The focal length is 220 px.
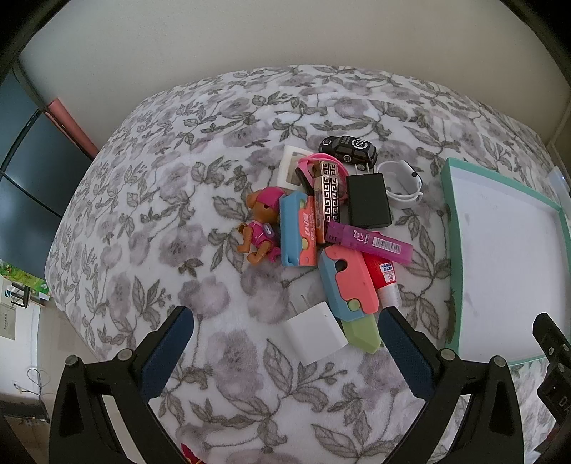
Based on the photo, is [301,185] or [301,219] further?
[301,185]

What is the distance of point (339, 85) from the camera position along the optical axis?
0.327 metres

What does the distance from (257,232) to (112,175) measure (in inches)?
17.28

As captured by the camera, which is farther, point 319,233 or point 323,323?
point 319,233

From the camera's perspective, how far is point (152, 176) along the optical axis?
0.323m

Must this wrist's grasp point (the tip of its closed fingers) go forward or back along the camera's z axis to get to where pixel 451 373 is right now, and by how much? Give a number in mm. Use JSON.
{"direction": "back", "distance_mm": 80}

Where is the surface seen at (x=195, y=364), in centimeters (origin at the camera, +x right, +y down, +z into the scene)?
(-9.4, 12.6, 19.3)

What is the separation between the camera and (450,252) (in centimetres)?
18.5

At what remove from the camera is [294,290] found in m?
0.207

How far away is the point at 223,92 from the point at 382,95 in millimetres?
336

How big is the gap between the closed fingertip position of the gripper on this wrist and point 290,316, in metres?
0.076

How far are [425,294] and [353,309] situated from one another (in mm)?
80

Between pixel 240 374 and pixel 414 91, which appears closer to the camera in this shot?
pixel 240 374

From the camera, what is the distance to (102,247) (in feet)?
0.956

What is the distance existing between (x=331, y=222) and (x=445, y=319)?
0.152 metres

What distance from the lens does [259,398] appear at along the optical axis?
0.172 metres

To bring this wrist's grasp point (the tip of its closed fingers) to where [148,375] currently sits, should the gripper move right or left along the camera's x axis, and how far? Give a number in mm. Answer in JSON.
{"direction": "left", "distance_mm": 50}

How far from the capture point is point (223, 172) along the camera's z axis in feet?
0.930

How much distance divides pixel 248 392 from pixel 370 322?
13.3cm

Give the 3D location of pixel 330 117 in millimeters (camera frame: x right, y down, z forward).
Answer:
(69, -194, 288)

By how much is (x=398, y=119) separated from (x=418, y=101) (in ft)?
0.307

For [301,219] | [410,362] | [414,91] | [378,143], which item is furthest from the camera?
[414,91]

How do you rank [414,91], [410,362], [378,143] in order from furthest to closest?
[414,91]
[378,143]
[410,362]

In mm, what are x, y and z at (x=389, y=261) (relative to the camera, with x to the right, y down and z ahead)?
(95, 15, 183)

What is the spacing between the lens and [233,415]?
6.54 inches

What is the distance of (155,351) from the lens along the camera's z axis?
68 mm

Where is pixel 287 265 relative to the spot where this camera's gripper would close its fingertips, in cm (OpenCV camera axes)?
(0.2, -1.8, 5.6)
